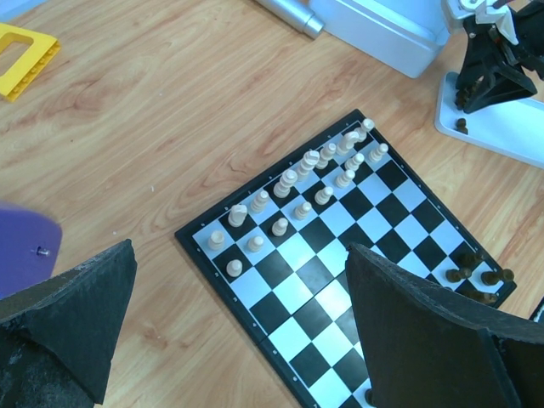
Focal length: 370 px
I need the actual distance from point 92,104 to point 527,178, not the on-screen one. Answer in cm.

approx 57.4 cm

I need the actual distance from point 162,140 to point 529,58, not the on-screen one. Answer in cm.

approx 41.5 cm

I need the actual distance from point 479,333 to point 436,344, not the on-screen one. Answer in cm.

approx 1.6 cm

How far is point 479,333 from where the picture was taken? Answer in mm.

70 mm.

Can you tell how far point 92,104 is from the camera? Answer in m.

0.425 m.

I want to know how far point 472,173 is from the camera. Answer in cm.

Approximately 50.5 cm.

